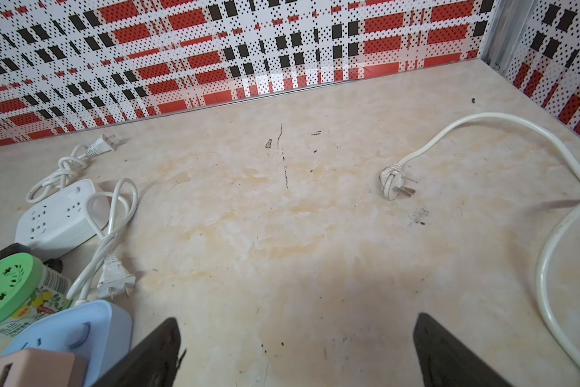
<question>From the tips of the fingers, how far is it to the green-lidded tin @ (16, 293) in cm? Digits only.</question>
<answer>27.8</answer>
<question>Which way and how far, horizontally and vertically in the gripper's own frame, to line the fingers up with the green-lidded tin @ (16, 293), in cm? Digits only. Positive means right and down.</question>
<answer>(-24.8, 8.1)</answer>
